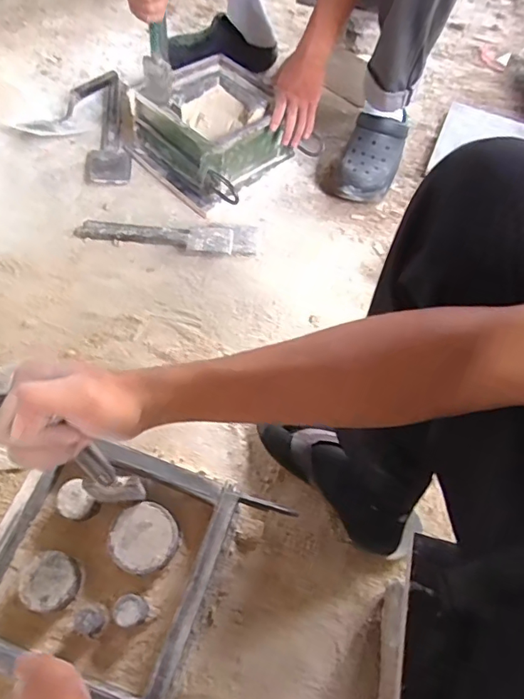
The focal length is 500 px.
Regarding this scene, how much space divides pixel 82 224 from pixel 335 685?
0.807m

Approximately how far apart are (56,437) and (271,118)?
745 millimetres

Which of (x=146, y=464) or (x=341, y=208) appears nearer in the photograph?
(x=146, y=464)

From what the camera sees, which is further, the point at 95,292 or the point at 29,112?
the point at 29,112

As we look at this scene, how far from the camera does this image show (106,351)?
2.594ft

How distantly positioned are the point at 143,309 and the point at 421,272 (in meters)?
0.543

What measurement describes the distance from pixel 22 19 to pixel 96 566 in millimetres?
1267

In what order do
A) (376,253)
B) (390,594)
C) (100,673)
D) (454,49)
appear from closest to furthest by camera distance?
(100,673), (390,594), (376,253), (454,49)

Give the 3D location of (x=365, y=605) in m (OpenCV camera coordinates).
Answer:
(0.133, 0.329, 0.641)

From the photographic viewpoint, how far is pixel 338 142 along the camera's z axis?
3.480 feet

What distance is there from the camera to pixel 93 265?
0.866 metres

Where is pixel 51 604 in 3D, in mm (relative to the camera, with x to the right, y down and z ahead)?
(-219, 265, 519)

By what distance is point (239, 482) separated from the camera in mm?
705

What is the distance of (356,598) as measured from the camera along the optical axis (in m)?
0.644

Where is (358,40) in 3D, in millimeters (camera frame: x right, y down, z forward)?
(193, -616, 996)

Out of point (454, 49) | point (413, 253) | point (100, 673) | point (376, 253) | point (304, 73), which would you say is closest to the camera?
point (413, 253)

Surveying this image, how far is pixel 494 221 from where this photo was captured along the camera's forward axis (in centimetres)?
37.8

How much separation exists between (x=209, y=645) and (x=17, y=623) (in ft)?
0.731

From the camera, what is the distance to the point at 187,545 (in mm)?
586

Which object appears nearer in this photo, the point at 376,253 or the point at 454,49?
the point at 376,253

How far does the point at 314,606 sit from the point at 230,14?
43.92 inches

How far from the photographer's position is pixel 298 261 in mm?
892

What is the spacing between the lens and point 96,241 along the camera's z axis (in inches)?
34.92
